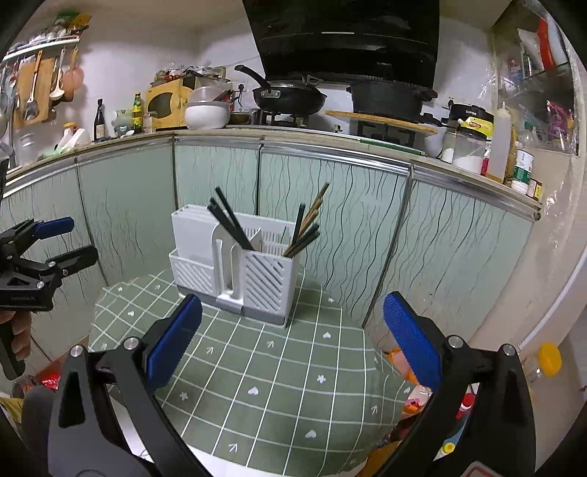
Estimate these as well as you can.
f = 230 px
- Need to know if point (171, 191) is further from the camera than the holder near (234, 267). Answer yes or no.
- Yes
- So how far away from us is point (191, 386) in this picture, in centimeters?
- Estimated at 26.4 centimeters.
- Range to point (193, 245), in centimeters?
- 38.6 centimeters.
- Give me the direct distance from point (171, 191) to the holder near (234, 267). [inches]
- Approximately 29.4 inches.
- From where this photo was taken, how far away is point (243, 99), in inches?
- Approximately 48.2 inches.
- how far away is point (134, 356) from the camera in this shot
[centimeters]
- It's roughly 5.7 centimeters from the lens.
